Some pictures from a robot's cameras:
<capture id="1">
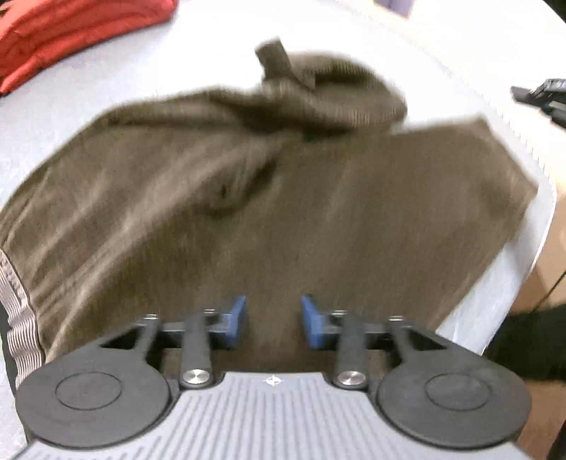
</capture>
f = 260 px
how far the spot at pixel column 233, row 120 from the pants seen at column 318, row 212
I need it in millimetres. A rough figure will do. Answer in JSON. {"estimate_mm": 156}
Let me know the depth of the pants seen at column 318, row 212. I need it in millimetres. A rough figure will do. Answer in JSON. {"estimate_mm": 251}
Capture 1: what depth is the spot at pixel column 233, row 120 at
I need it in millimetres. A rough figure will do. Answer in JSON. {"estimate_mm": 297}
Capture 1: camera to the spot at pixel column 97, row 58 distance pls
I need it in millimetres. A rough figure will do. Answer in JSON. {"estimate_mm": 398}
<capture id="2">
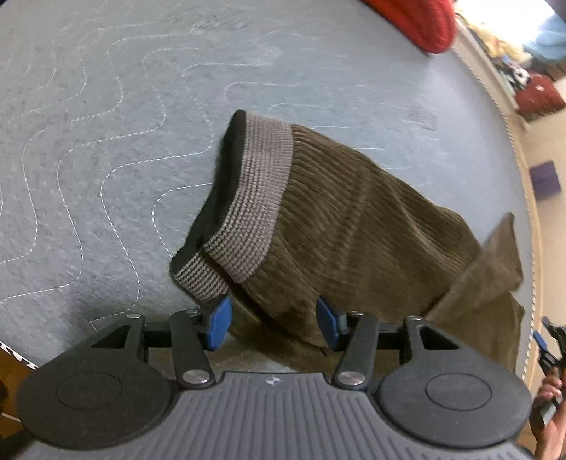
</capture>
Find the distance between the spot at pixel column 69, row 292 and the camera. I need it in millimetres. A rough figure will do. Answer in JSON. {"estimate_mm": 166}
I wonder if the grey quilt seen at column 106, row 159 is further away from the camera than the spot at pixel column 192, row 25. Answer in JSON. {"estimate": false}
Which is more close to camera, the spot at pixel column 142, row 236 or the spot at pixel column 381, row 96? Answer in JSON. {"estimate": "spot at pixel column 142, row 236"}
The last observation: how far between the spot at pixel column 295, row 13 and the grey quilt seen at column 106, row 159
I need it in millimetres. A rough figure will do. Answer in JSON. {"estimate_mm": 419}
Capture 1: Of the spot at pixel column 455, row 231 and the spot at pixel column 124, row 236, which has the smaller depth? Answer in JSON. {"estimate": "spot at pixel column 124, row 236"}
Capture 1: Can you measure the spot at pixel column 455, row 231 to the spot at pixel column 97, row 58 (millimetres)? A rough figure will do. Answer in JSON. {"estimate_mm": 766}
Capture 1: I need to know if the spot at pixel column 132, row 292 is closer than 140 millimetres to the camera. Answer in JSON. {"estimate": false}
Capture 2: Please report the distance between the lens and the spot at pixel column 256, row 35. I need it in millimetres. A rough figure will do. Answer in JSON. {"estimate_mm": 300}
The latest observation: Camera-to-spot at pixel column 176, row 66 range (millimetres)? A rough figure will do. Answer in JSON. {"estimate_mm": 241}
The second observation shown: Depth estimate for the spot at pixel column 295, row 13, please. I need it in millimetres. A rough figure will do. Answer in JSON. {"estimate_mm": 355}
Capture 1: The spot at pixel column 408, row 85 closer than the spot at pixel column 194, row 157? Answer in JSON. {"estimate": false}
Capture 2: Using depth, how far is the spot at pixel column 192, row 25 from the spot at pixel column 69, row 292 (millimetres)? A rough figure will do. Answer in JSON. {"estimate_mm": 351}
